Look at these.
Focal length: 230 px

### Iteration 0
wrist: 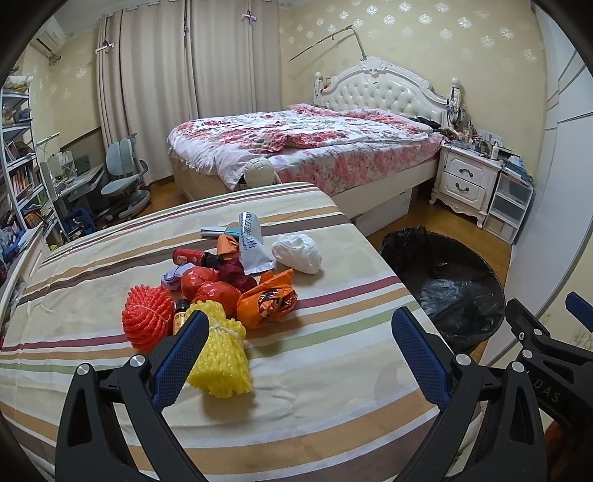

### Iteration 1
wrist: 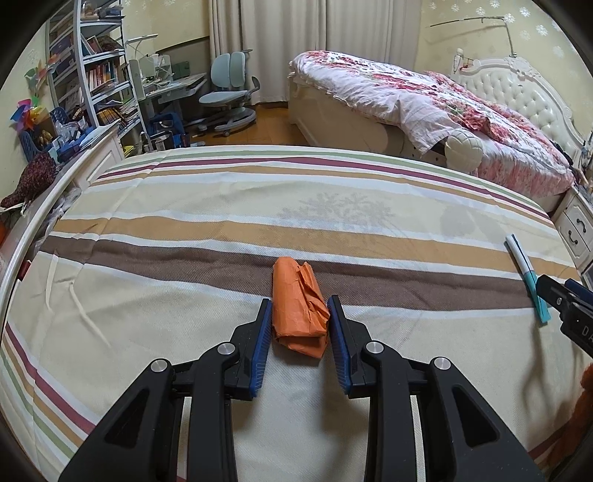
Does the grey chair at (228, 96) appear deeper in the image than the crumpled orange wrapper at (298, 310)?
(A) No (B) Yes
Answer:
(B)
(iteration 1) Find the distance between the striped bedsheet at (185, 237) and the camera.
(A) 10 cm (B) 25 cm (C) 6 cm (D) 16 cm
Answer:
(D)
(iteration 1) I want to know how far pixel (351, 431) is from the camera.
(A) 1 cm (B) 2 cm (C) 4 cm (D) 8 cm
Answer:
(D)
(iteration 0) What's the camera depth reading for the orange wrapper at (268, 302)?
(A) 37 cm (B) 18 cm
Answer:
(B)
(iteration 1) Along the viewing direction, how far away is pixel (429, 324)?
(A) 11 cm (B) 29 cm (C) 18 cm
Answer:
(A)
